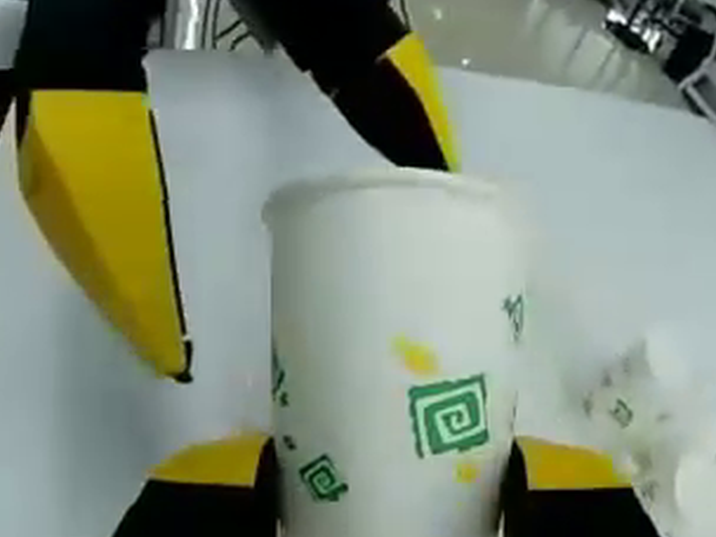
the point at [50, 8] distance from lens (cm): 6
Euclidean distance the point at [50, 8] to the point at [528, 22] (cm): 343
distance from camera to the point at [516, 69] (cm): 230
camera proximity the point at [540, 52] vs the point at [1, 406]: point at [1, 406]
camera range to the point at [31, 458] (cm): 21
the point at [528, 22] vs the point at [253, 168] nearer: point at [253, 168]
the point at [1, 406] ↔ the point at [540, 52] distance (cm): 299
